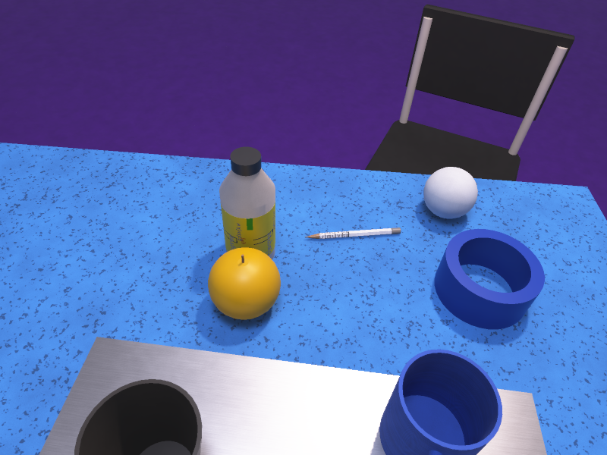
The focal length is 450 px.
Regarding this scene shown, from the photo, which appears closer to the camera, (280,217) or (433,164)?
(280,217)

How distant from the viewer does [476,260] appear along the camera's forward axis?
539mm

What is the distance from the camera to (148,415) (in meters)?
0.355

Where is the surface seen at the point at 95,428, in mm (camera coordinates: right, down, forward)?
(-146, 141, 317)

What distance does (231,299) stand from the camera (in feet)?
1.419

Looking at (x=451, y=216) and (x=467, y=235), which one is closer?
(x=467, y=235)

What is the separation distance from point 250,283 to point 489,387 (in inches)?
8.78

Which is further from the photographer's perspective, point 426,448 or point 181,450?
point 181,450

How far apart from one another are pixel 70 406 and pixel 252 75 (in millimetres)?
2551

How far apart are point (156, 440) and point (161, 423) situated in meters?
0.025

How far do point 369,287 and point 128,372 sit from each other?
26.5 cm

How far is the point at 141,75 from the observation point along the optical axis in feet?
8.693

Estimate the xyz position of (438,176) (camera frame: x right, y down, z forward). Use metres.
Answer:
(0.169, -0.064, 0.564)

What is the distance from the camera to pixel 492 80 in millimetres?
1384

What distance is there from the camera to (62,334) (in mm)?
453

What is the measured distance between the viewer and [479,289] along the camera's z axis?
1.504 feet

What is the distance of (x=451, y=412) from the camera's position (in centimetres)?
41.1

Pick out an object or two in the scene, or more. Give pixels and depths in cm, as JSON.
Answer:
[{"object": "ball", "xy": [450, 192], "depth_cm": 55.1}, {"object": "bottle", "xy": [248, 204], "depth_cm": 45.0}, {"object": "pencil", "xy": [356, 233], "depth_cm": 56.1}]
